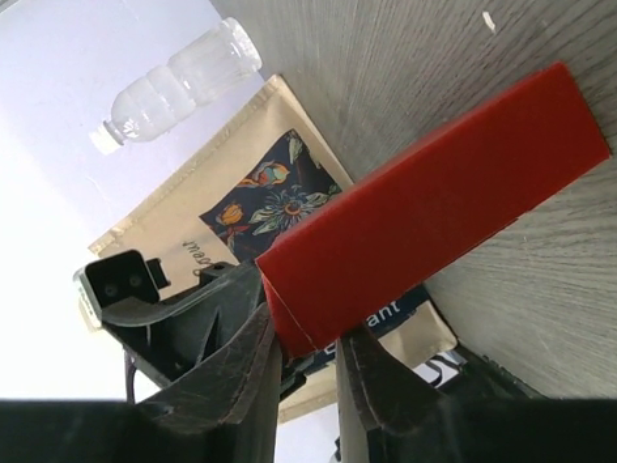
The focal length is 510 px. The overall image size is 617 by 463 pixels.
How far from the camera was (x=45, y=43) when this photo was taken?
2.540ft

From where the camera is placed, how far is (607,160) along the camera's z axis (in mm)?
118

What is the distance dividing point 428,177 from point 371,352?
42mm

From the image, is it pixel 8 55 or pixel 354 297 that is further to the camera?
pixel 8 55

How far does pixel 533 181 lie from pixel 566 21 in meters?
0.034

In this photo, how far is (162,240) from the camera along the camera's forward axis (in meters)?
0.500

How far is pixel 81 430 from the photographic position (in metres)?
0.033

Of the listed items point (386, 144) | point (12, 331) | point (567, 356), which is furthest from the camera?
point (12, 331)

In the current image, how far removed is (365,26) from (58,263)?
70.2 centimetres

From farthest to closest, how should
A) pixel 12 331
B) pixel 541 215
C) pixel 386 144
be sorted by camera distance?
pixel 12 331 > pixel 386 144 > pixel 541 215

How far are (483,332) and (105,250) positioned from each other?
36.2cm

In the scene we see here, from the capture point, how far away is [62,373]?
77.4cm

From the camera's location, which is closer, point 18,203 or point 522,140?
point 522,140

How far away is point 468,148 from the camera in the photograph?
0.117 meters

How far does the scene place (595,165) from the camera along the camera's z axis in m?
0.116

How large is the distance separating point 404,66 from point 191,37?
650 millimetres

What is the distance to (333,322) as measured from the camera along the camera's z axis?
0.393 feet

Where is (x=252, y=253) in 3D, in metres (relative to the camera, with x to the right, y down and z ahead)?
(-0.051, 0.020, 0.477)

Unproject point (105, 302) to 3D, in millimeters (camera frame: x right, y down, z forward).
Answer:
(-127, 45, 320)

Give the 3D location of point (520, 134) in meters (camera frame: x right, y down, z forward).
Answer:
(0.048, -0.022, 0.116)

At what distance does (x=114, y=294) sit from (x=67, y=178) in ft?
1.715

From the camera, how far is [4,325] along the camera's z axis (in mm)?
774

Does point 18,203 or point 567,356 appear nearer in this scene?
point 567,356
